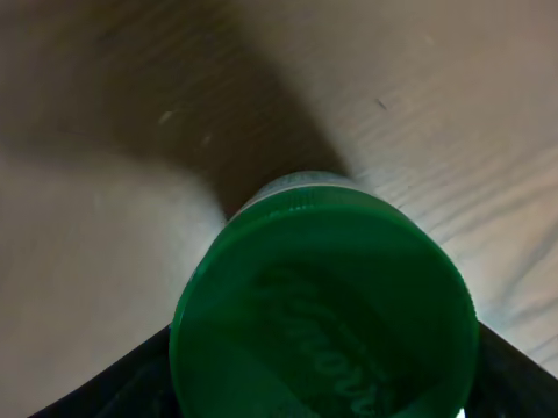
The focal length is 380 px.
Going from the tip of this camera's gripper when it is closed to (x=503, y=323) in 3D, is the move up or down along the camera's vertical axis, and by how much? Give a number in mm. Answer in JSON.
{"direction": "down", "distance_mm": 30}

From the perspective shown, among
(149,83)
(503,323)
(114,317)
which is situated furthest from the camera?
(503,323)

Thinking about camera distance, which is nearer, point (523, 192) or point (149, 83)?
point (149, 83)

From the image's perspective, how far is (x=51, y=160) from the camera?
6.21 inches

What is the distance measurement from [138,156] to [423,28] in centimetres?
13.3

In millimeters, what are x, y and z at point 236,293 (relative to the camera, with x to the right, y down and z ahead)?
(-8, 16, 72)

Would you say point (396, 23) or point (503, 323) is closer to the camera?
point (396, 23)

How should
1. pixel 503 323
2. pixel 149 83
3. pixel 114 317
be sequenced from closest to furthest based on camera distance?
pixel 149 83, pixel 114 317, pixel 503 323

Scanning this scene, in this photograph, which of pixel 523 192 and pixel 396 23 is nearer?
pixel 396 23

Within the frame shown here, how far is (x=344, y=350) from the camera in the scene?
72mm

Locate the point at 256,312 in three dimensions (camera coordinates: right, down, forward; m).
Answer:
(-0.004, 0.020, 0.072)

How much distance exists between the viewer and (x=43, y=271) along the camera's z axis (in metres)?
0.167

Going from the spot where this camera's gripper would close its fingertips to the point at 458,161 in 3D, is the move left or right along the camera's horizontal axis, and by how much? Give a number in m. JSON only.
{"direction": "right", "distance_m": 0.077}

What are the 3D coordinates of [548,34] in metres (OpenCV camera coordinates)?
(0.126, -0.082, 0.163)

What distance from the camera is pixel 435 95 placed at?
165 mm

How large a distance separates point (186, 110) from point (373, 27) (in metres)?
0.086

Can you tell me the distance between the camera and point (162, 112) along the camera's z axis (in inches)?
6.18

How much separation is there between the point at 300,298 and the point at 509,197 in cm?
15.8

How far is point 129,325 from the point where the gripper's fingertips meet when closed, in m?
0.112

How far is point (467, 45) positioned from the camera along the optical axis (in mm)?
161

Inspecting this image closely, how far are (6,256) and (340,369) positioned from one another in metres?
0.154

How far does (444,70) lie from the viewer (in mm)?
163

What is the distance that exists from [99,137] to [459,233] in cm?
16.9

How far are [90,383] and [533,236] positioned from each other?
20.5cm

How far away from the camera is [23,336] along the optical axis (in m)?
0.173

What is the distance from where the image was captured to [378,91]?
0.163 m

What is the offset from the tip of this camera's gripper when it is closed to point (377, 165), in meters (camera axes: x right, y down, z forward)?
(0.036, -0.054, 0.075)
